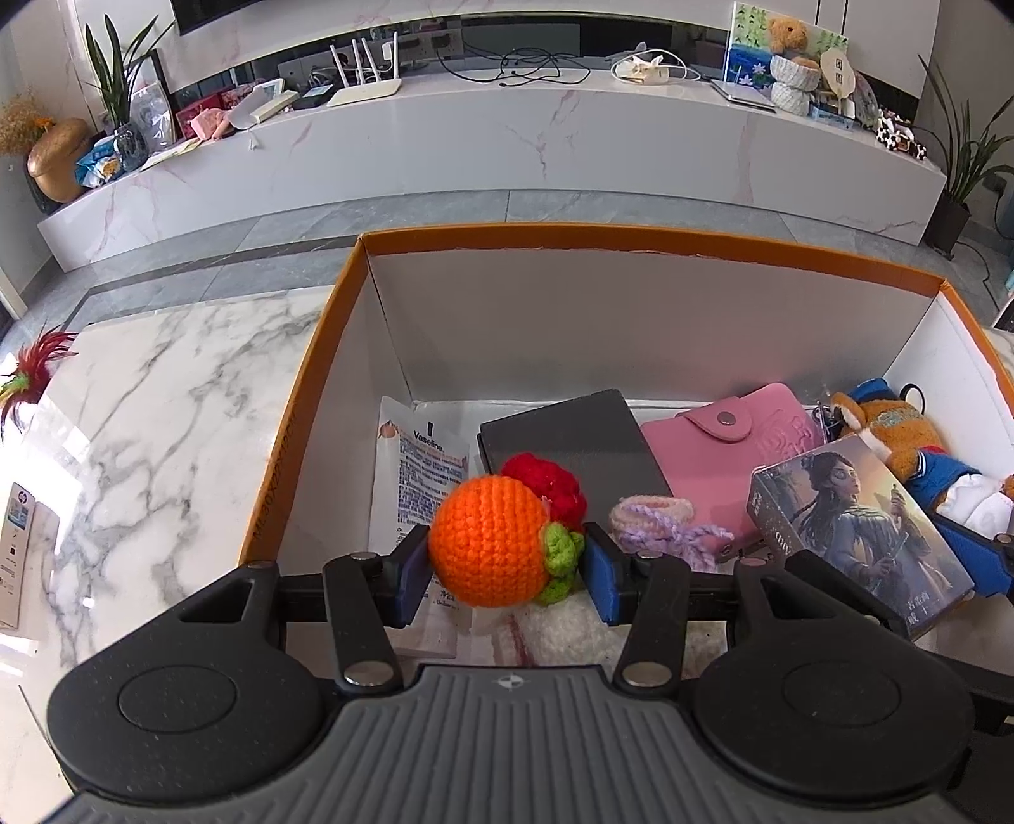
Prompt: Would you say the crocheted orange fruit toy at x=498, y=550 is wider than 0.03 metres?
Options: No | Yes
Response: Yes

Prompt: Need the closer of the crocheted orange fruit toy at x=498, y=550 and the dark notebook at x=593, y=436 to the camera.
Options: the dark notebook | the crocheted orange fruit toy
Response: the crocheted orange fruit toy

Prompt: What's the as-the-crow-flies distance from the orange-rimmed cardboard box at x=473, y=324 to the dark notebook at x=593, y=436?
Options: 0.074 metres | 0.152 metres
Response: 0.074 metres

